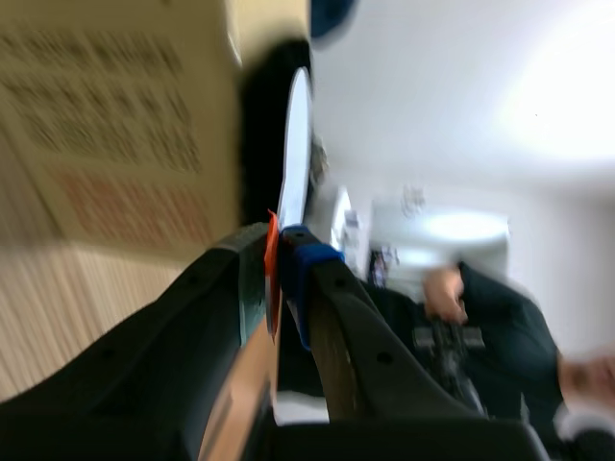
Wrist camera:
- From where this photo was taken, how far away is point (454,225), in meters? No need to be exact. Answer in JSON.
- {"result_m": 2.34}
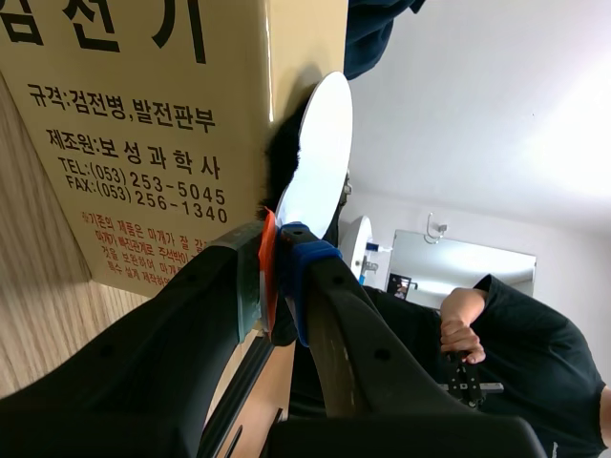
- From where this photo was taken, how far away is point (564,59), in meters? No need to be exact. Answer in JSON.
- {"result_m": 1.09}
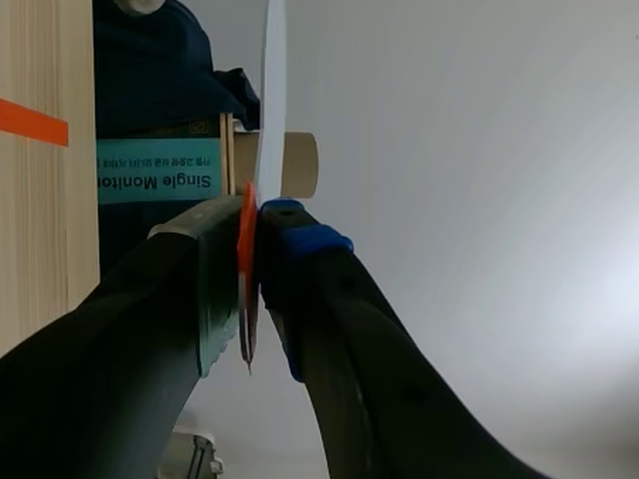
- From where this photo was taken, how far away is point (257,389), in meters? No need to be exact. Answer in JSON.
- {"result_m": 1.88}
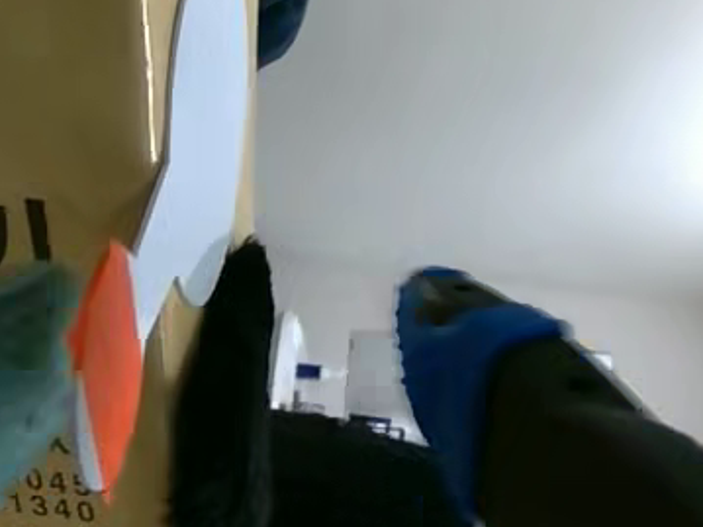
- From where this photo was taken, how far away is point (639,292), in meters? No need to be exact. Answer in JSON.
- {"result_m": 2.37}
